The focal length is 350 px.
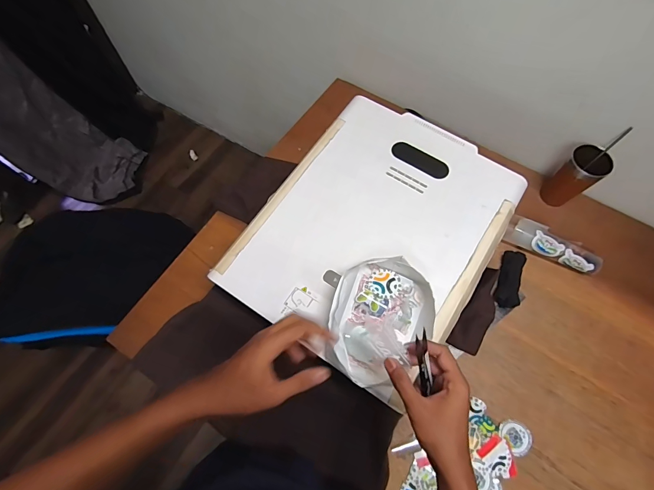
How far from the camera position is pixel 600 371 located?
2.294 ft

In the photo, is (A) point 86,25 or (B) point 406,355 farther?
(A) point 86,25

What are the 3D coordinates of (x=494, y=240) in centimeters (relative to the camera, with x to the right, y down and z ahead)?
(30.8, -0.8, 63.9)

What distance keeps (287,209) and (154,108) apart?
200.1 cm

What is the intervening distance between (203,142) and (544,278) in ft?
5.711

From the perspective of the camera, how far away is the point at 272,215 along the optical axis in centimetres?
66.2

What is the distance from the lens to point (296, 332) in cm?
40.2

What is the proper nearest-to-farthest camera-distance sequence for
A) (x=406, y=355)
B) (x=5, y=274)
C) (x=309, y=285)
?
(x=406, y=355) → (x=309, y=285) → (x=5, y=274)

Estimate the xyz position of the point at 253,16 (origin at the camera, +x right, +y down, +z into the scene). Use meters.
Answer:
(-0.355, -1.105, 1.689)

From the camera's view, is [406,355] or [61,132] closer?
[406,355]

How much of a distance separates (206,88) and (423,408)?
1.955 meters

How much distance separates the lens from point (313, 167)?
69.6 cm

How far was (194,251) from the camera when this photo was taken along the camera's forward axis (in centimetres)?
82.6

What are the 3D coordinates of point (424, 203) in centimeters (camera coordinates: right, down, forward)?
(18.6, -7.9, 66.6)

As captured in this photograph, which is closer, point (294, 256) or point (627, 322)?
point (294, 256)

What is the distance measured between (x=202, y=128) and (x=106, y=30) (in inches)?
26.74

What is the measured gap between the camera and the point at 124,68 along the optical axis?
2016mm

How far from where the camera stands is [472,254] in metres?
0.624

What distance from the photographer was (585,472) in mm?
642

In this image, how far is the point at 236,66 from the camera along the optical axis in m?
1.798

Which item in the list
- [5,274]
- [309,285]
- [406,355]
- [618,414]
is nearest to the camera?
[406,355]

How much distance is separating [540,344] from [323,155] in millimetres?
598

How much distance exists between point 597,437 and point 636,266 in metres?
0.400
